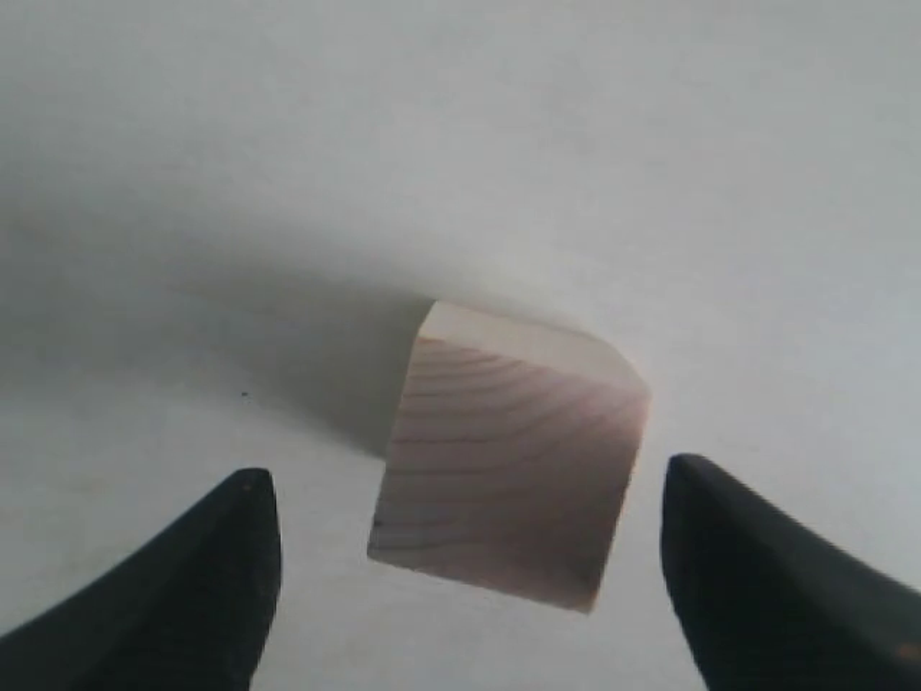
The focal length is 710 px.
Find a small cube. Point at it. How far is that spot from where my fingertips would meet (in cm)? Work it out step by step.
Where the fingertips would meet: at (467, 517), depth ≈ 12.0 cm
Small cube: at (523, 416), depth ≈ 11.1 cm
Ahead = object depth − fingertip depth = 11.1 − 12.0 = -0.9 cm
Right of the fingertips ≈ 0.9 cm
Down from the fingertips ≈ -1.8 cm
Straight-line distance = √(ahead² + right² + down²) = √((-0.9)² + 0.9² + (-1.8)²) = 2.2 cm
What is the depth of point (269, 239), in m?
0.151
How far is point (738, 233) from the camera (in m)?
0.145
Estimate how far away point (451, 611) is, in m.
0.160
